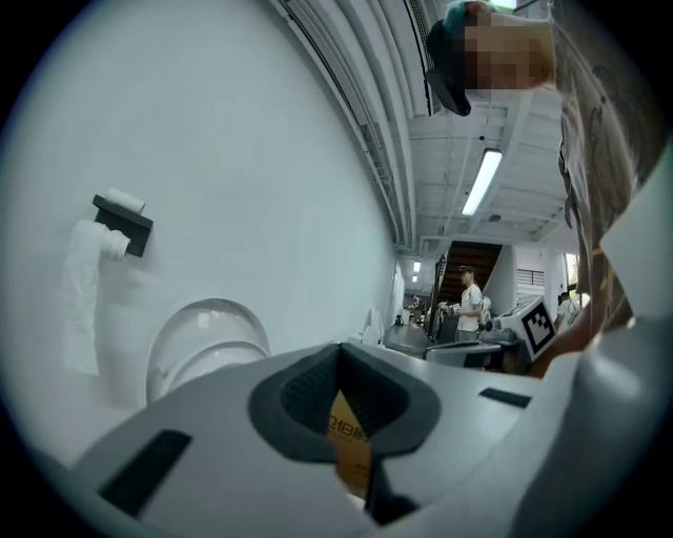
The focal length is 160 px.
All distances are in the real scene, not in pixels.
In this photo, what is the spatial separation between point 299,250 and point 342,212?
1.950 feet

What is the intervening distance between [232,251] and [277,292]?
0.958 feet

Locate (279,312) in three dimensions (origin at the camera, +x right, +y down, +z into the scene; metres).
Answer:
(-0.286, 0.221, 0.754)

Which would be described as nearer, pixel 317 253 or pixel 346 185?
pixel 317 253

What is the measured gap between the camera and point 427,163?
1.658 meters

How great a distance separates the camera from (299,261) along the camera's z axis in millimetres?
859

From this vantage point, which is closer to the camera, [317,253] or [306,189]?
[306,189]

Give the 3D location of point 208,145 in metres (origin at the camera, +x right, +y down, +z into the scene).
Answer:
(-0.436, -0.422, 0.371)

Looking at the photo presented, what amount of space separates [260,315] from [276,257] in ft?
0.900

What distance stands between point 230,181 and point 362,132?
1491mm

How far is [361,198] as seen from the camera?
1.592 metres

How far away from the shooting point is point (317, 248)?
1.002 m

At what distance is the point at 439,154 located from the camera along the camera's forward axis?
1479 mm

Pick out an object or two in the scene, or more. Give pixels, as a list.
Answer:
- black paper-roll holder [124, 221]

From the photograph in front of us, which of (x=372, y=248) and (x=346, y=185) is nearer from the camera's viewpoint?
(x=346, y=185)

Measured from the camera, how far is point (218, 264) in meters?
0.482

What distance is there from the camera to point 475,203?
1.599 meters

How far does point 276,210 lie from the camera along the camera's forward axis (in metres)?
0.685
